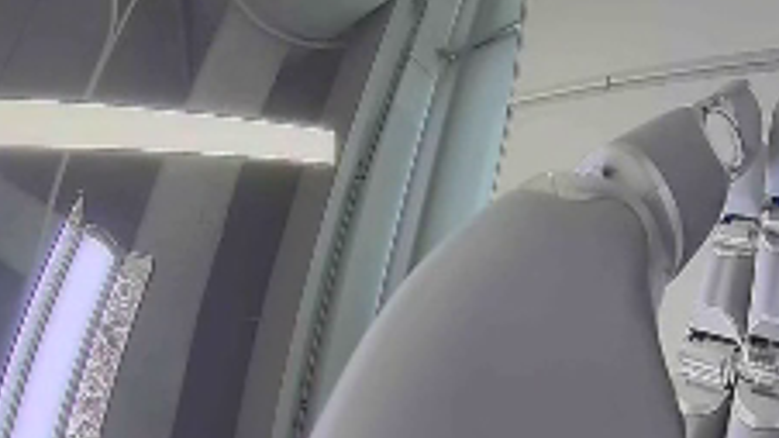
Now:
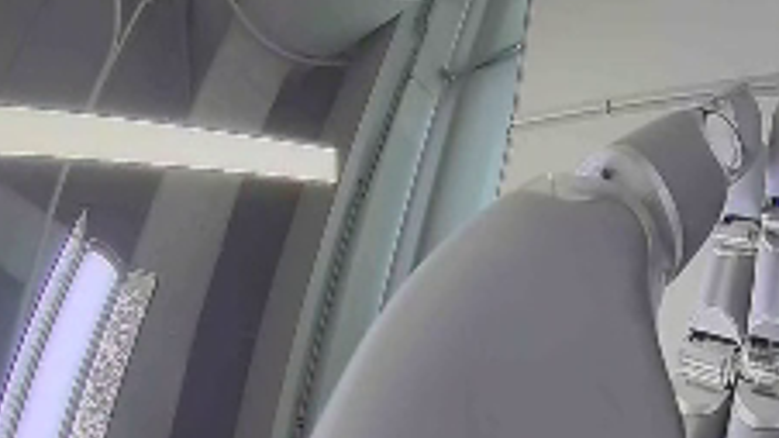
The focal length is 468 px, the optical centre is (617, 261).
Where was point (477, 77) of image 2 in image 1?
[476, 56]
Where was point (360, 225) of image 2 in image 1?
[360, 208]
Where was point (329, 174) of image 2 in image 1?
[328, 156]
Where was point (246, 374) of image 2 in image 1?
[249, 358]
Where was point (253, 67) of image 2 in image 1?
[251, 50]
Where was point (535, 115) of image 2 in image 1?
[536, 92]
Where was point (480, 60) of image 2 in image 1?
[479, 39]
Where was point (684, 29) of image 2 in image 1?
[683, 3]
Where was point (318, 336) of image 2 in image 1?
[320, 318]
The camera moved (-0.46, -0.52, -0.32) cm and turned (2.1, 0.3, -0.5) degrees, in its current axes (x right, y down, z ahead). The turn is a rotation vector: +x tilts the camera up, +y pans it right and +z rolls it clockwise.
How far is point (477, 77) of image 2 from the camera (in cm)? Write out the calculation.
Same point in image 1: (476, 56)
Lens distortion: too large to triangulate
Depth ≈ 195.5 cm
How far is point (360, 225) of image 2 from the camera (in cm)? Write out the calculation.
Same point in image 1: (360, 208)
Lens distortion: too large to triangulate
Depth ≈ 159.3 cm
